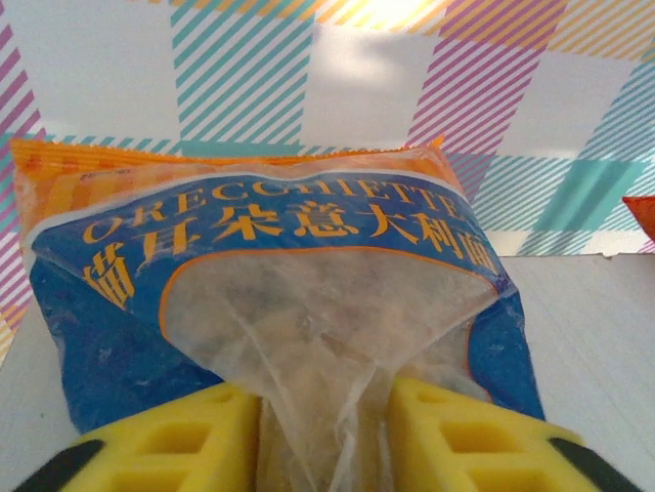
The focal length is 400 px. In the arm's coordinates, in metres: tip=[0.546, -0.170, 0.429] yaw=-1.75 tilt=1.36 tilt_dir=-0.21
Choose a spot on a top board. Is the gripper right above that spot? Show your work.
Top board: pixel (594, 329)
Spot straight below the gripper: (325, 399)
Error right in the image ≈ 0.142 m
Error up in the image ≈ 0.078 m
Image right, in the arm's axes = (cos(yaw), sin(yaw)) = (cos(-1.75), sin(-1.75)) = (-0.178, -0.984)
Image up, in the arm's axes = (-sin(yaw), cos(yaw)) = (0.984, -0.178)
Move = error right × image right + error up × image up = 0.142 × (-0.178, -0.984) + 0.078 × (0.984, -0.178) = (0.051, -0.154) m
Goal = tip + move = (0.546, -0.170) + (0.051, -0.154) = (0.597, -0.324) m
Distance to move = √(0.051² + (-0.154)²) = 0.162 m
Lined up (within 0.02 m)? 0.162 ≥ 0.02, so no
